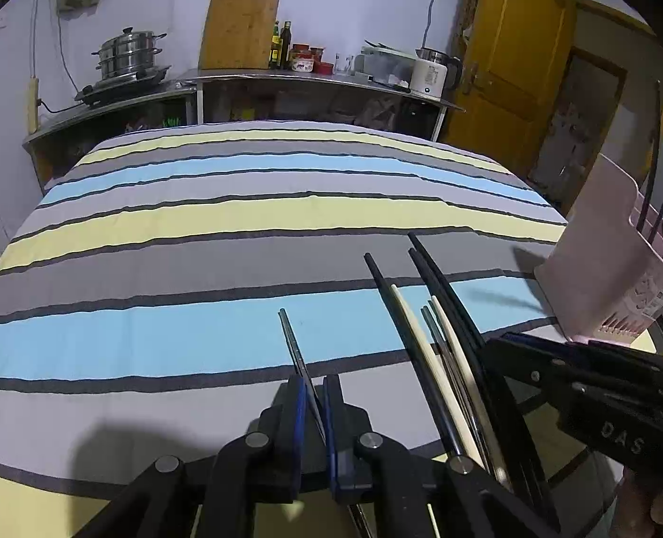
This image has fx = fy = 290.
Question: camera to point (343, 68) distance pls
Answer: 119.1 cm

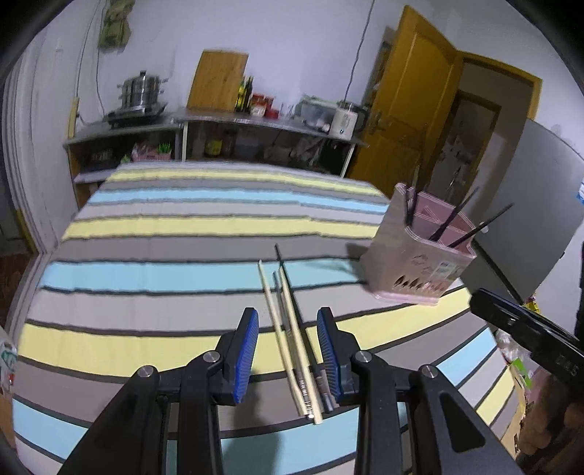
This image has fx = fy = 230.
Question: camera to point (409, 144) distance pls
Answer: 144.4 cm

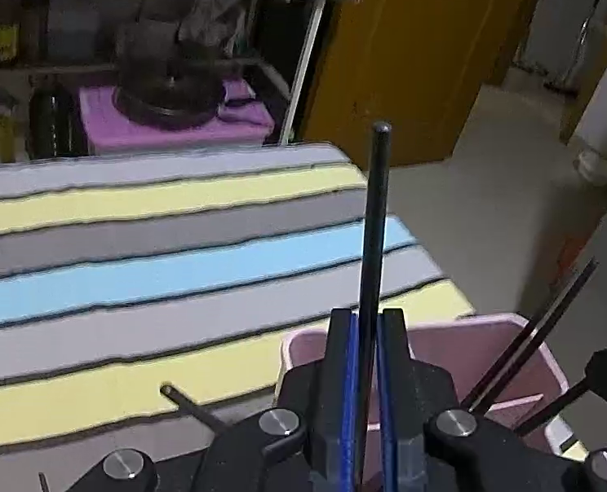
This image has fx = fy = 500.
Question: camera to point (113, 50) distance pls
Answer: 133.0 cm

